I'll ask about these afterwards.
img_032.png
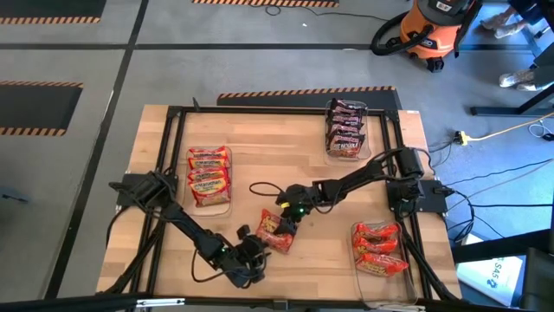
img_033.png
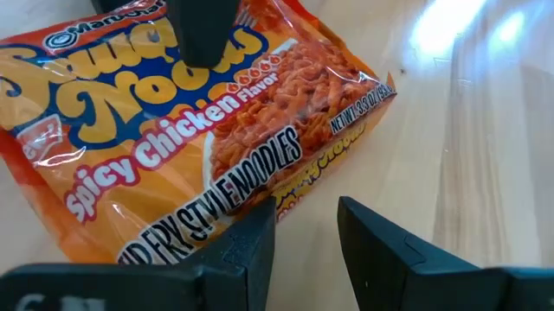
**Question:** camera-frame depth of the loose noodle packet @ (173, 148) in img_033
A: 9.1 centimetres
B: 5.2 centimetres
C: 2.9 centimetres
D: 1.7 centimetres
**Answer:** A

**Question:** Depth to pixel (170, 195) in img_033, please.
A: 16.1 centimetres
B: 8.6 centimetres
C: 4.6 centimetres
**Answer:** B

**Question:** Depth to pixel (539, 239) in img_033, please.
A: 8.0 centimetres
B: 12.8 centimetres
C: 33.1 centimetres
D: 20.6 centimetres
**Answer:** B

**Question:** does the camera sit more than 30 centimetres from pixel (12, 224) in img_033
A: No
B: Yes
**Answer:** A

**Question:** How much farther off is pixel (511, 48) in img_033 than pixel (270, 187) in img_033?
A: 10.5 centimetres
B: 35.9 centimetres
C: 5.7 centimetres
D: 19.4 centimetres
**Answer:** A

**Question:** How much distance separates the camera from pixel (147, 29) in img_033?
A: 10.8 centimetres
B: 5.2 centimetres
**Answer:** A

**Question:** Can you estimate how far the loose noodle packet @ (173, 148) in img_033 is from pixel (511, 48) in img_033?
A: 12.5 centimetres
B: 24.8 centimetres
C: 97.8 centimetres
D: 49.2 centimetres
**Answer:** B

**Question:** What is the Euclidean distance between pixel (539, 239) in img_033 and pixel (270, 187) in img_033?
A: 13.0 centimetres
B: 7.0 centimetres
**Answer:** A

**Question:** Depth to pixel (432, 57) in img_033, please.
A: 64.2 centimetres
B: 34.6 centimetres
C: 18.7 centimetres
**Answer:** C

